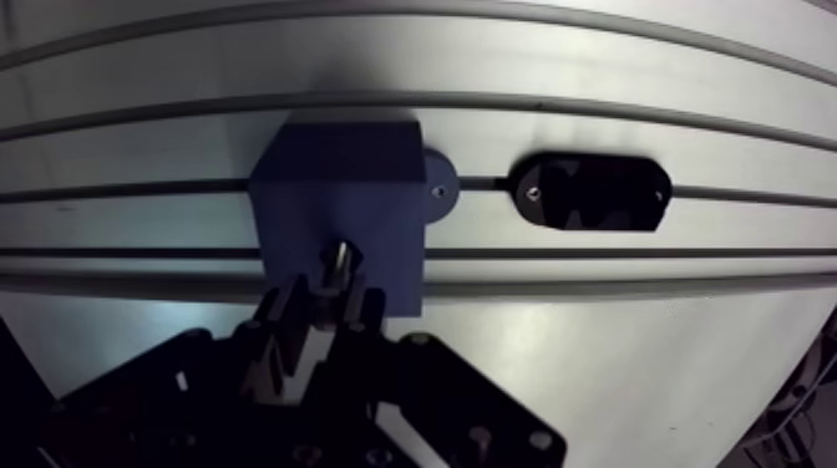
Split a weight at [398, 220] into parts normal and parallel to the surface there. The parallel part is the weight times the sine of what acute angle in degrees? 1
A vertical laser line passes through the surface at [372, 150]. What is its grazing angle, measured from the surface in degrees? 3
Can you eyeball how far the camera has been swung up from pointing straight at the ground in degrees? 32
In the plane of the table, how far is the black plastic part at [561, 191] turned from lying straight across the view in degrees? 13
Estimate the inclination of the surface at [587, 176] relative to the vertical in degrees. 34
